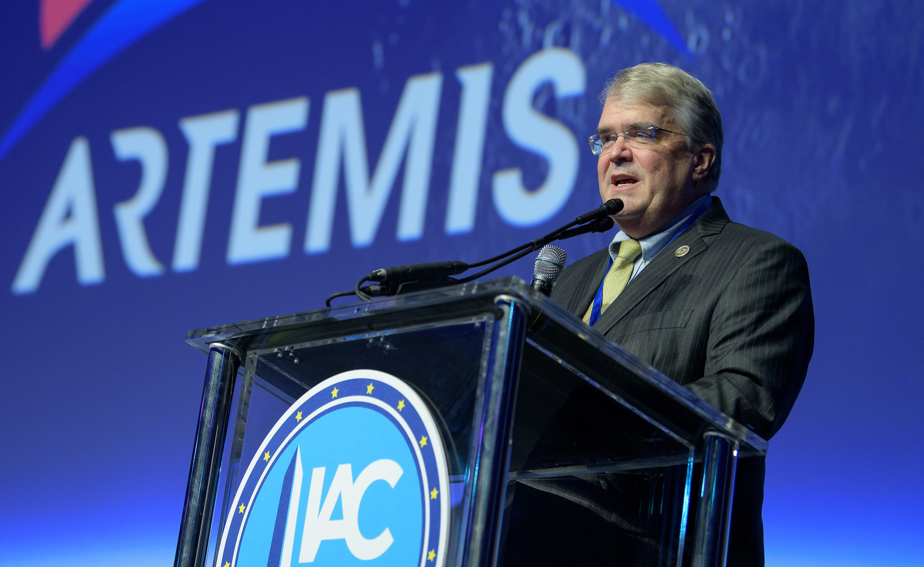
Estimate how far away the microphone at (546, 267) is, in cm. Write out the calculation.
Edge pixels: (559, 247), (535, 289)
True size parallel to the image plane: about 6.1 cm
Size in pixels = sqrt((559 - 535)^2 + (289 - 247)^2) = 48 px
Focal length: about 3180 px
Distance = focal length * true size / size in pixels = 3180 * 6.1 / 48 = 404.1 cm
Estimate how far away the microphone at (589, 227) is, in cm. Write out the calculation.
Edge pixels: (560, 233), (614, 222)
True size parallel to the image plane: about 7.0 cm
Size in pixels = sqrt((614 - 560)^2 + (233 - 222)^2) = 55 px
Distance = focal length * true size / size in pixels = 3180 * 7.0 / 55 = 404.7 cm
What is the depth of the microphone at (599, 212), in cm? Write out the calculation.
Edge pixels: (577, 224), (622, 201)
True size parallel to the image plane: about 6.5 cm
Size in pixels = sqrt((622 - 577)^2 + (224 - 201)^2) = 51 px
Distance = focal length * true size / size in pixels = 3180 * 6.5 / 51 = 405.3 cm
